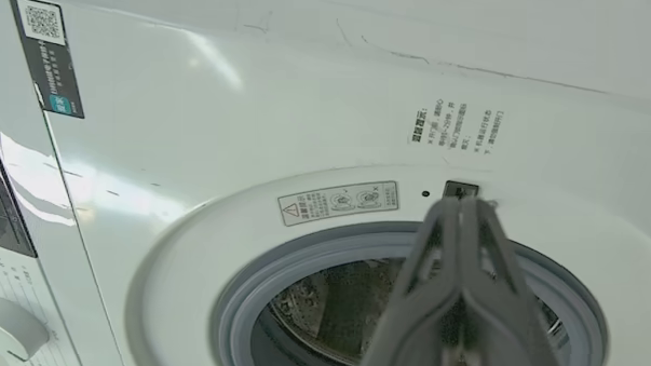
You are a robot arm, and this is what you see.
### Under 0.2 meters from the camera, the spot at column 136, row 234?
No

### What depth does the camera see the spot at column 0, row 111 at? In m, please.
0.341 meters

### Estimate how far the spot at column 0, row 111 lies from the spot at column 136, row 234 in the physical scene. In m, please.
0.103 meters

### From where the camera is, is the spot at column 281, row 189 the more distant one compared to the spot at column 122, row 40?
Yes

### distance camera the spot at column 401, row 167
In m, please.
0.333 meters

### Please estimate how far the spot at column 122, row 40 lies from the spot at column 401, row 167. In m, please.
0.162 meters

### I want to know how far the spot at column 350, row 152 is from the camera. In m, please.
0.308 meters

